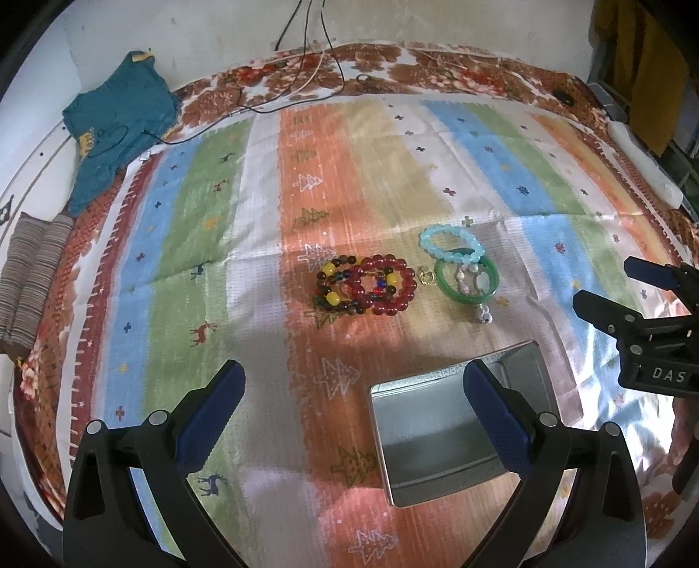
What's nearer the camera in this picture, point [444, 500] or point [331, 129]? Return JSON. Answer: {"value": "point [444, 500]"}
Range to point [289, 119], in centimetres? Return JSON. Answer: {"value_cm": 45.6}
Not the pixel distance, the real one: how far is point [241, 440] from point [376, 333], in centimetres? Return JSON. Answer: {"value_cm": 16.5}
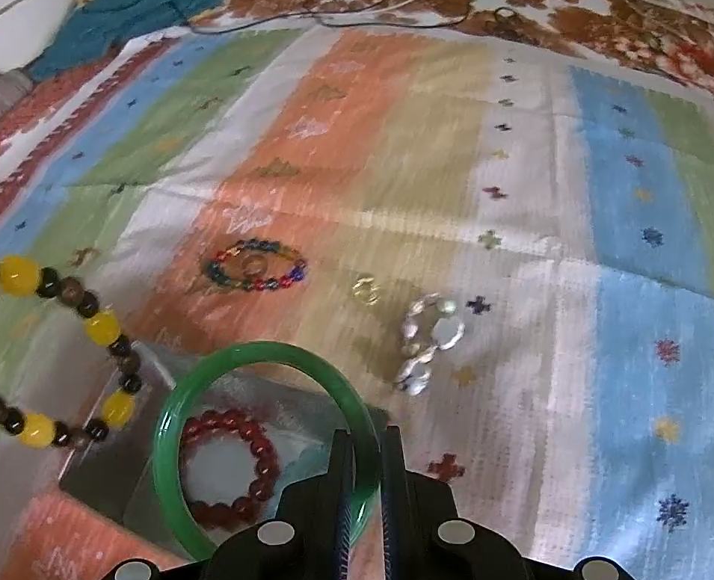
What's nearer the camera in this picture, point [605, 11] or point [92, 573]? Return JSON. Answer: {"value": "point [92, 573]"}
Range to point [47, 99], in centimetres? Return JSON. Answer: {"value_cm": 60.4}
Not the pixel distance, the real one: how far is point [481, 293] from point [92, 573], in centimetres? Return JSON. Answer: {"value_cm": 30.4}
